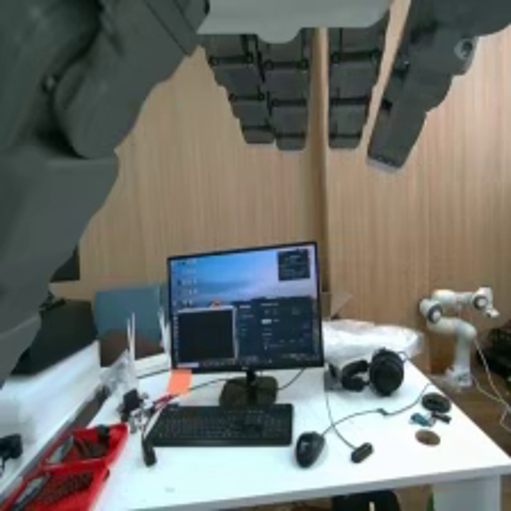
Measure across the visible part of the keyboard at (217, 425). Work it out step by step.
True size ≈ 42.8 cm
Edges: (156, 425), (290, 425)
Size in the image = 290 − 156 = 134 px
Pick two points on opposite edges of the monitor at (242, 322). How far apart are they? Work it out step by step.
True size ≈ 53.3 cm
Edges: (172, 329), (320, 316)
Size in the image = √((320 − 172)² + (329 − 316)²) = 149 px
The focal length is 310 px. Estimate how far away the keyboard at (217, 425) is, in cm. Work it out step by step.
Depth = focal length × true size / size in the image = 310 × 42.8 / 134 = 99.0 cm
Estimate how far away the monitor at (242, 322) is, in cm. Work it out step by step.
Depth = focal length × true size / size in the image = 310 × 53.3 / 149 = 110.9 cm
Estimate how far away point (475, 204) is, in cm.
271.8
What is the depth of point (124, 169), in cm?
277.8
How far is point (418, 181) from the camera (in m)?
2.615
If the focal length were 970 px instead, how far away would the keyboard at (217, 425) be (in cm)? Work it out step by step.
Depth = focal length × true size / size in the image = 970 × 42.8 / 134 = 309.8 cm
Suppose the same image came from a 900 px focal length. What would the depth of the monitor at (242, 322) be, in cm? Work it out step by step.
Depth = focal length × true size / size in the image = 900 × 53.3 / 149 = 321.9 cm
